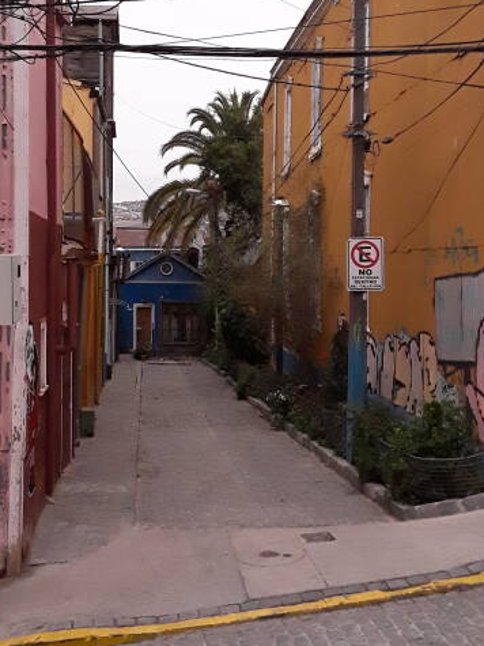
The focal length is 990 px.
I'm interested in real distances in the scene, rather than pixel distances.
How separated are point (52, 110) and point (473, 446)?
5.93m

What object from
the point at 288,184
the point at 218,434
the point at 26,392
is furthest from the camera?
the point at 288,184

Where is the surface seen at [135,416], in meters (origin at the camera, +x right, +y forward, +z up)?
(-2.10, 19.42, -1.83)

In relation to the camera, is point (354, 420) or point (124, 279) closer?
point (354, 420)

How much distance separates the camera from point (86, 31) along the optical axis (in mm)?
17227

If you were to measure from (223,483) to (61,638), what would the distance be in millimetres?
5371

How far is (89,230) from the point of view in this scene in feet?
53.0

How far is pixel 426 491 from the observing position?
397 inches

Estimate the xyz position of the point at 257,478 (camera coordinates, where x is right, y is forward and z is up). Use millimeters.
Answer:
(190, 12720, -1957)

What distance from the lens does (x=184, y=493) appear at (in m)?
11.8

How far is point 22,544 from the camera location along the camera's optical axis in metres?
8.78

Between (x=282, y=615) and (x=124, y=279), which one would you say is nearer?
(x=282, y=615)

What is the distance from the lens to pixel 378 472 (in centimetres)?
1118

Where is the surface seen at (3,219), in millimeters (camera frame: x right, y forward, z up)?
(-2102, 8553, 907)

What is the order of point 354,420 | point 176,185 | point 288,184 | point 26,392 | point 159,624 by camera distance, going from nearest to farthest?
1. point 159,624
2. point 26,392
3. point 354,420
4. point 288,184
5. point 176,185

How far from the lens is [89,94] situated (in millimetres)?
17262

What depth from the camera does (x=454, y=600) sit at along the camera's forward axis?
752cm

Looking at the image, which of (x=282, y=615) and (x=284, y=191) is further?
(x=284, y=191)

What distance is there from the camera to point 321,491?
11706 millimetres

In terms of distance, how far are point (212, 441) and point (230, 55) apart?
8.81m

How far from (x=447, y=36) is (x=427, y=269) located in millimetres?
3027

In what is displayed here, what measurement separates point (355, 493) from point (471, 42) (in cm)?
519

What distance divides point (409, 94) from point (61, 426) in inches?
264
